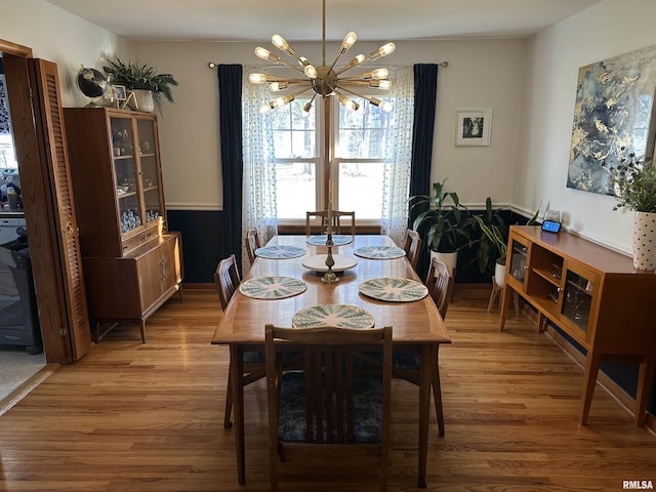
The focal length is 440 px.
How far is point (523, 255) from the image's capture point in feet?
10.7

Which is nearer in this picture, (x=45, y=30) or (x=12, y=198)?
(x=45, y=30)

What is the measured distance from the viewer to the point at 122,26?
354cm

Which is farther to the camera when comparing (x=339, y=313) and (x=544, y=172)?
(x=544, y=172)

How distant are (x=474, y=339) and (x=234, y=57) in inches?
130

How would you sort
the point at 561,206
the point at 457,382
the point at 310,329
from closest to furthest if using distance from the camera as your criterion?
the point at 310,329 < the point at 457,382 < the point at 561,206

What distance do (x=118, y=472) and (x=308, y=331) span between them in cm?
134

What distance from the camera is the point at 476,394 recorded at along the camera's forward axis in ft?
8.97

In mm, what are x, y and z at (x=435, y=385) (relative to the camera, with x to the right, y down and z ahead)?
(559, 730, 2299)

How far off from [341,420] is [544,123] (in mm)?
3169

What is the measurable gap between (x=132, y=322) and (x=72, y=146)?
136 centimetres

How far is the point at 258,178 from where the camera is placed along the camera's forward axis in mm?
4301

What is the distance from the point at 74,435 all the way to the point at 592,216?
340cm

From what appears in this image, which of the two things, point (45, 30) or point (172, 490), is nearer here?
point (172, 490)

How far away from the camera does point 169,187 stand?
4.43 meters

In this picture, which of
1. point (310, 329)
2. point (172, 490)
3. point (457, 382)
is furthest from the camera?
point (457, 382)

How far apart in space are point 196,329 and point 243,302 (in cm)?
169

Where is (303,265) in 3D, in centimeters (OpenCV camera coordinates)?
(-15, 12, 266)

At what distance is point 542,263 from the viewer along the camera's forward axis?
3055 mm

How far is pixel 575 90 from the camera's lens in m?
3.18

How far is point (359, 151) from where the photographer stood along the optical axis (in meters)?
4.37

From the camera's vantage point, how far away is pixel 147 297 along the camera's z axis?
11.4 feet

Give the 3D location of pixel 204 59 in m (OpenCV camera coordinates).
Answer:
(-1.16, -1.75, 4.14)
